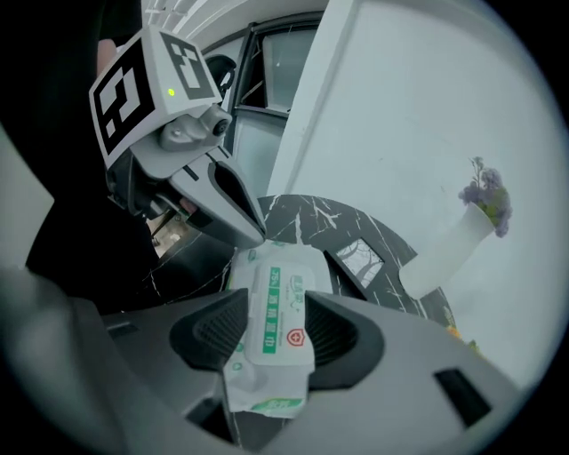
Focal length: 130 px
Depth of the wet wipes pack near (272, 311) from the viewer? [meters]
0.112 meters.
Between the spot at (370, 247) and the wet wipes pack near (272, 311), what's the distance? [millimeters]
295 millimeters.
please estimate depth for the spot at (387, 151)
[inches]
13.9 inches.
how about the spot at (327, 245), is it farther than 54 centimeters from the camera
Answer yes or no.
No.
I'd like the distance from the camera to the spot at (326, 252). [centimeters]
23.9 centimeters.
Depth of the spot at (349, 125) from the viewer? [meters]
0.394 meters.
